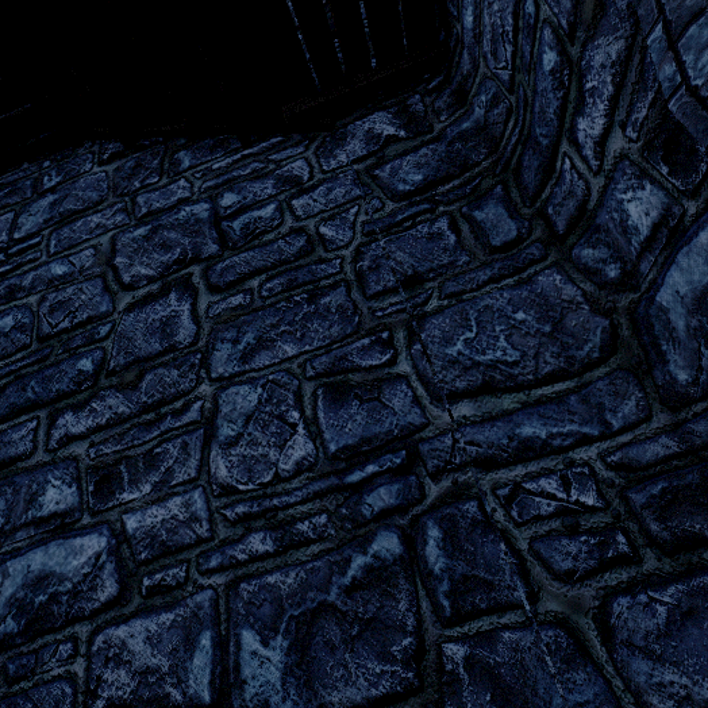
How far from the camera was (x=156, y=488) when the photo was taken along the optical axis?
121 inches

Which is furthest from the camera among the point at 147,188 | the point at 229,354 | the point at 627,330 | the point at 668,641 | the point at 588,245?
the point at 147,188

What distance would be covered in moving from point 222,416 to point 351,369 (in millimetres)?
1004

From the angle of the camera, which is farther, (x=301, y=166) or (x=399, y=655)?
(x=301, y=166)

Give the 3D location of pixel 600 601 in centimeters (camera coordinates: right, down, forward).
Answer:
(125, 126, 211)

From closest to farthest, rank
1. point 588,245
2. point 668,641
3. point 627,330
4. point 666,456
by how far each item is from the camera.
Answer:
1. point 668,641
2. point 666,456
3. point 627,330
4. point 588,245

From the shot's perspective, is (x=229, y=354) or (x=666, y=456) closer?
(x=666, y=456)

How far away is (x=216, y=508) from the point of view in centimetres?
289

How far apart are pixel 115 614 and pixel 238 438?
127 centimetres

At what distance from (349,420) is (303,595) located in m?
1.06

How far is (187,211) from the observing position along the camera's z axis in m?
4.26

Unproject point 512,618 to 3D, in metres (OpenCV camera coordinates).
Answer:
(0.83, 1.37, 2.19)

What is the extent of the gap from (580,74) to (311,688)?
11.6 feet

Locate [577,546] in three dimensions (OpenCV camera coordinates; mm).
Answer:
(1200, 1032, 2241)

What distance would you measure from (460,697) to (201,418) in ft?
7.65

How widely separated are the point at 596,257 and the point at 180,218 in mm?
3618

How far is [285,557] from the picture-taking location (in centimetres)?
263

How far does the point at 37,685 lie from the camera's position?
2.71 metres

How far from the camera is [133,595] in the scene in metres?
2.79

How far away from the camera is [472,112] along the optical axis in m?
3.66

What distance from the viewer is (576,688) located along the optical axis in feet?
6.57

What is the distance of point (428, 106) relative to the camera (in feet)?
13.1

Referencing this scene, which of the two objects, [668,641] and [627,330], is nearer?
[668,641]
